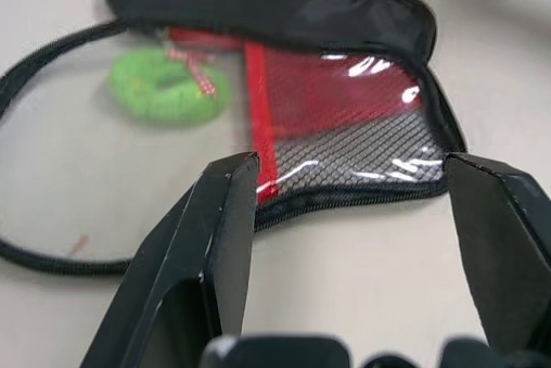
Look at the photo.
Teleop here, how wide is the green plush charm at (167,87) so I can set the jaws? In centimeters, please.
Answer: about 7.1 cm
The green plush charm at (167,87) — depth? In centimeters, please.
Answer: about 25.4 cm
